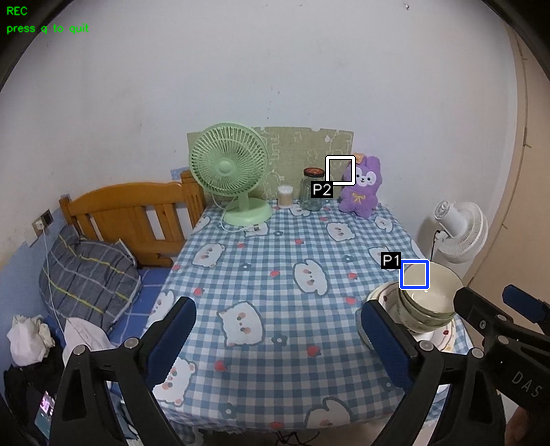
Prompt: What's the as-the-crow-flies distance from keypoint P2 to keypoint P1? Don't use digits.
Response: Fifty-three centimetres

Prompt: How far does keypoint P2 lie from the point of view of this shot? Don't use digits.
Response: Seventy-three centimetres

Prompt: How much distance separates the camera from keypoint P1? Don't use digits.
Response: Thirty-one centimetres

